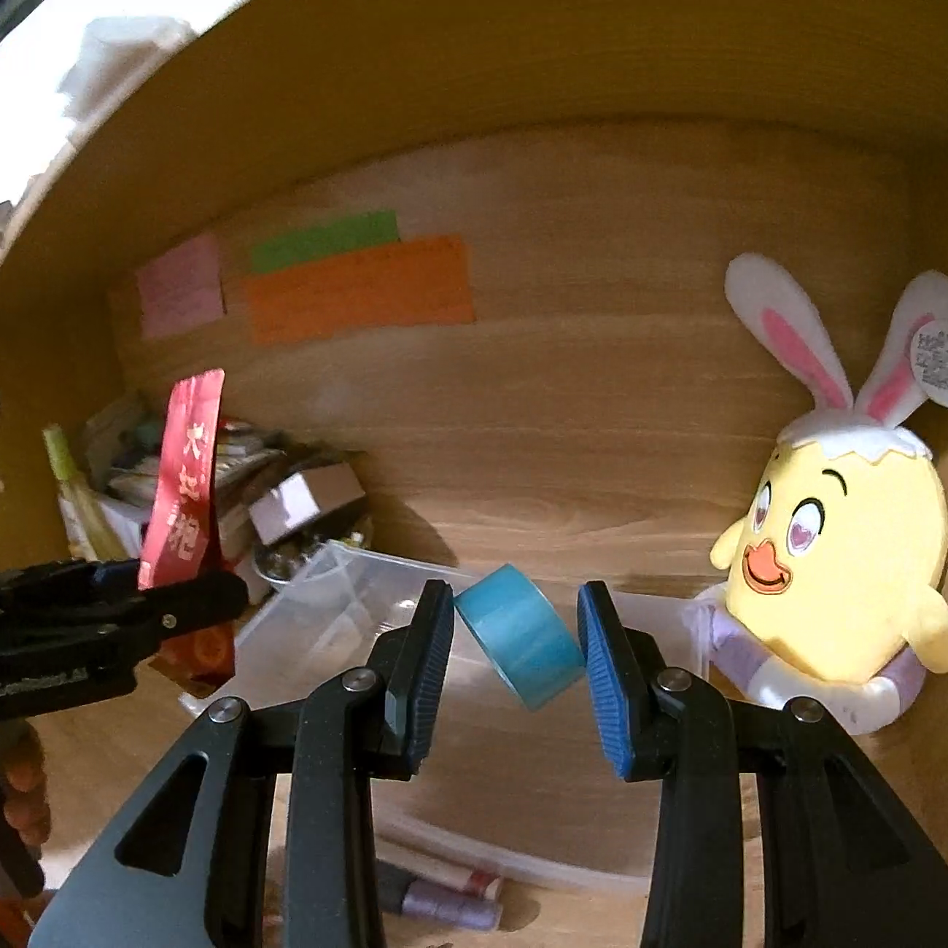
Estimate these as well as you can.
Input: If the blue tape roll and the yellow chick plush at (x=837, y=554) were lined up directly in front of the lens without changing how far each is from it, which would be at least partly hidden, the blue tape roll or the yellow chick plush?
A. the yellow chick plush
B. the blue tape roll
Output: A
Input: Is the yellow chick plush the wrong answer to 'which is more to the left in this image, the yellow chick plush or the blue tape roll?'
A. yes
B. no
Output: A
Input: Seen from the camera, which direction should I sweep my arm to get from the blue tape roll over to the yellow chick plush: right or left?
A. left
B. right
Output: B
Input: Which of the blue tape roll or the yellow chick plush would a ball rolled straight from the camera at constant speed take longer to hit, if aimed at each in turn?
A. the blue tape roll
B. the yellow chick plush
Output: B
